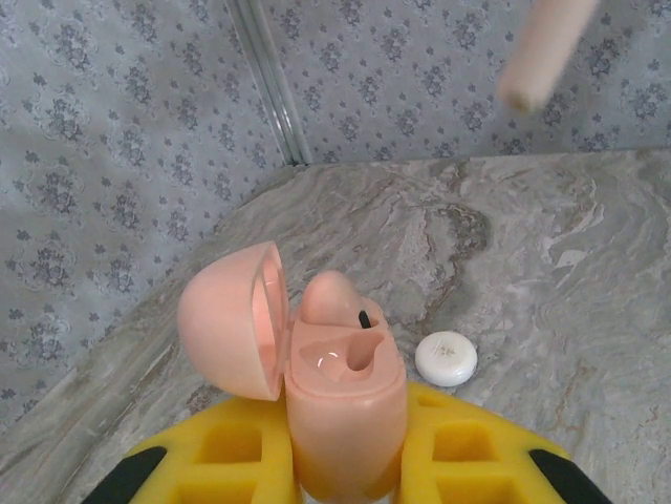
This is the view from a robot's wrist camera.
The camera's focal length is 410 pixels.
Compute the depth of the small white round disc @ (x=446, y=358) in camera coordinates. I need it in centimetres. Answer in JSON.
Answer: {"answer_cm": 32.8}
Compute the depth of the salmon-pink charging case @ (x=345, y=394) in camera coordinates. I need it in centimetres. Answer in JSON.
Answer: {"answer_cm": 5.9}
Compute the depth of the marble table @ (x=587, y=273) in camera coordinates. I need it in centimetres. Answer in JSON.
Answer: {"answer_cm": 38.5}
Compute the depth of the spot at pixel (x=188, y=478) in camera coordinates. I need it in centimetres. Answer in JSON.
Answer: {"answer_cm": 5.5}
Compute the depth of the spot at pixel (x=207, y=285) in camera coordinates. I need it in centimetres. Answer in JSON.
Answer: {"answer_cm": 7.1}
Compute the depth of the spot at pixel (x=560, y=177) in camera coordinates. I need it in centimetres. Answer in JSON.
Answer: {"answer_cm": 52.2}
